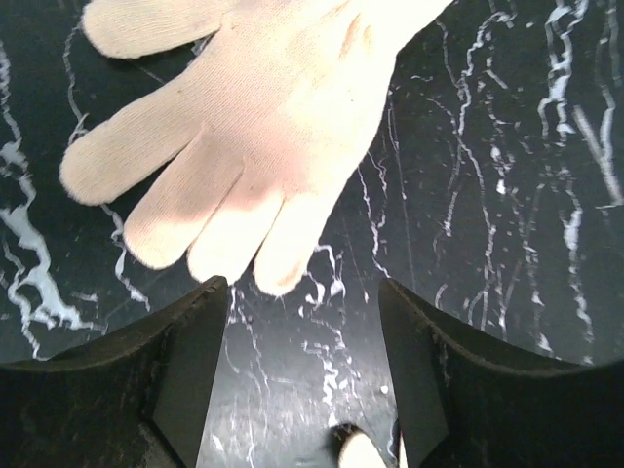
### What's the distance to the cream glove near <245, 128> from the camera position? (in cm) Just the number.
18.9

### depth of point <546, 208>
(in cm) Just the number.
25.3

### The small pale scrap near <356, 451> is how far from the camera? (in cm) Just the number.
22.5

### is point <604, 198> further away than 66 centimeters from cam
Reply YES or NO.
NO

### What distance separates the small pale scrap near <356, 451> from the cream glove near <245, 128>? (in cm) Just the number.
19.4

